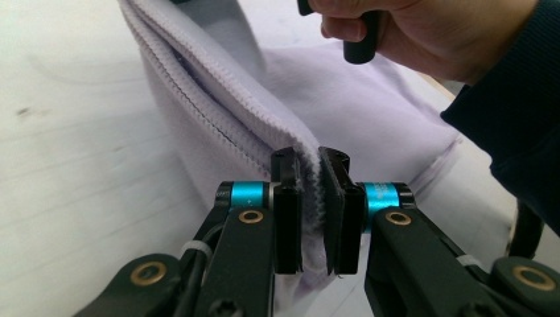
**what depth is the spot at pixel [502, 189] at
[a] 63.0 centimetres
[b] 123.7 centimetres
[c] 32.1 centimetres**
c

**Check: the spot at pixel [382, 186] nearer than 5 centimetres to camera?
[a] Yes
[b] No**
b

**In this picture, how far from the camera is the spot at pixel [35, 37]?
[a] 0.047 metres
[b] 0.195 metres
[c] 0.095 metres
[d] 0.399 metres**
b

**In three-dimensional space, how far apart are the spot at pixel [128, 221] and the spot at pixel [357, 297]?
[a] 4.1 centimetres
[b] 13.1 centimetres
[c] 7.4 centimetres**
b

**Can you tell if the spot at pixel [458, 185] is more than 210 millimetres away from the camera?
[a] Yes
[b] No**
a

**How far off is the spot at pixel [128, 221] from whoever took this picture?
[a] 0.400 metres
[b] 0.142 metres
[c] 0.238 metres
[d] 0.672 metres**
b

